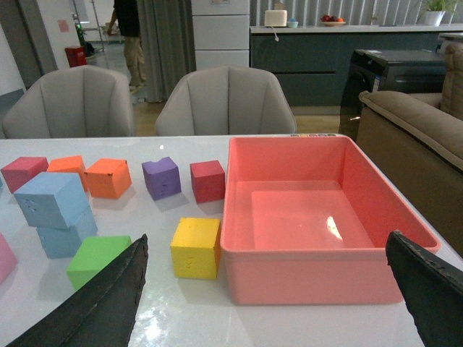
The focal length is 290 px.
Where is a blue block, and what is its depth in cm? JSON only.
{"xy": [52, 200], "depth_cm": 38.8}
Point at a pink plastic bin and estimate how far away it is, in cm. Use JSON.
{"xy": [312, 211], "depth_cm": 54.1}
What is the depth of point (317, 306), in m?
0.371
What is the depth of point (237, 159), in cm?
61.0
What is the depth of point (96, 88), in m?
1.018
